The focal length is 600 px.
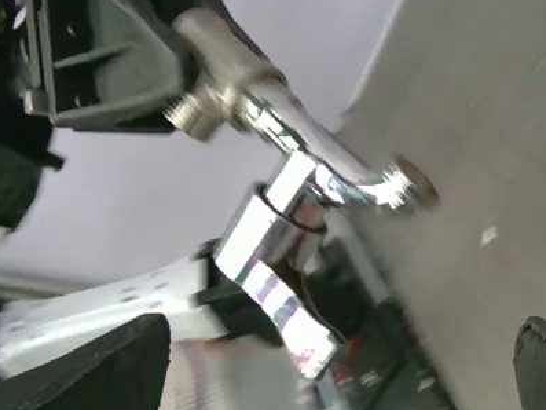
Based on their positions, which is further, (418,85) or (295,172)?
(418,85)

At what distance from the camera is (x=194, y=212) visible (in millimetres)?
845

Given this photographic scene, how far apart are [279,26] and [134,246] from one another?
14.01 inches

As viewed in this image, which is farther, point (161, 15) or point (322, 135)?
point (161, 15)

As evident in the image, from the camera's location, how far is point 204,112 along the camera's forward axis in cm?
21.3

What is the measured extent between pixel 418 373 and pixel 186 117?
30.9cm

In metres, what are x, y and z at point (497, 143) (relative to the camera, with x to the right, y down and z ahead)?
(0.164, -0.045, 0.423)

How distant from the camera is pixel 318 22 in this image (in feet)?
2.428

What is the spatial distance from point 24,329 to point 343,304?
273 millimetres

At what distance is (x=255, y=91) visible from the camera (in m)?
0.200

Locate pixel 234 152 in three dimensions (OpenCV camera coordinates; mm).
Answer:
(-48, -69, 811)

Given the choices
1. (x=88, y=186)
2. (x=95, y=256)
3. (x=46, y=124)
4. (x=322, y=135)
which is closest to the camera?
(x=322, y=135)

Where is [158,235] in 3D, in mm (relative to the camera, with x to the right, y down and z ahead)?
(-155, 45, 851)

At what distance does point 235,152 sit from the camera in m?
0.811

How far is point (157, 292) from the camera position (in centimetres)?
50.0

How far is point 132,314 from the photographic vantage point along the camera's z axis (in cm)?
49.8

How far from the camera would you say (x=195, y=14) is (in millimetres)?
224

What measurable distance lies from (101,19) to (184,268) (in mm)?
285

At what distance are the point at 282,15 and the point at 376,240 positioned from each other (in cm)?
32.0

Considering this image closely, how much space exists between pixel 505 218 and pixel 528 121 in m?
0.069

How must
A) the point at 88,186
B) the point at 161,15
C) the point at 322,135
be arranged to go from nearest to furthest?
the point at 322,135, the point at 161,15, the point at 88,186

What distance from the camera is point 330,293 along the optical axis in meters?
0.551

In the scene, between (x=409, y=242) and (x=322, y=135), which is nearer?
(x=322, y=135)
